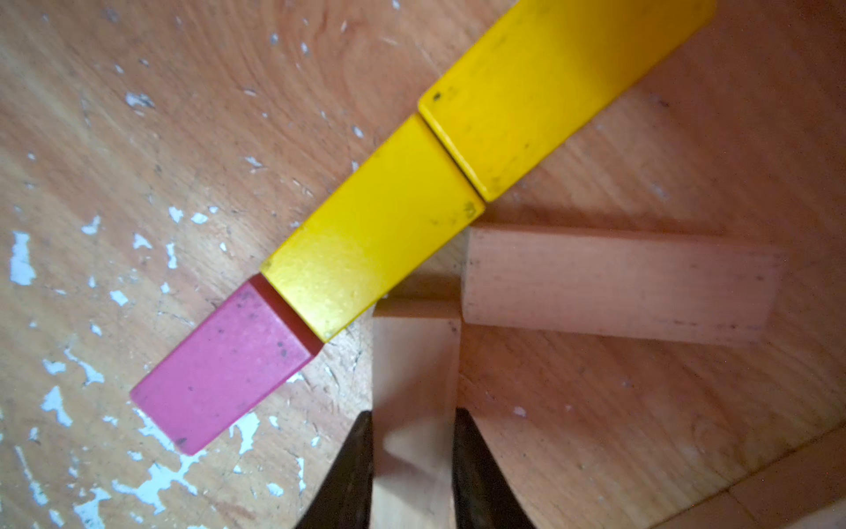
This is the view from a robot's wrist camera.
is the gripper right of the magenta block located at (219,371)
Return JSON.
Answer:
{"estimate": true}
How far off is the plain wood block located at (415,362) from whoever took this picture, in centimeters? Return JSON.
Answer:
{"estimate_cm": 8}
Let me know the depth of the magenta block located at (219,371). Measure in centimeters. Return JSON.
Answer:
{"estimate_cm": 9}
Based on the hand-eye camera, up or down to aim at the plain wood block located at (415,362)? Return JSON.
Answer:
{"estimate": "up"}
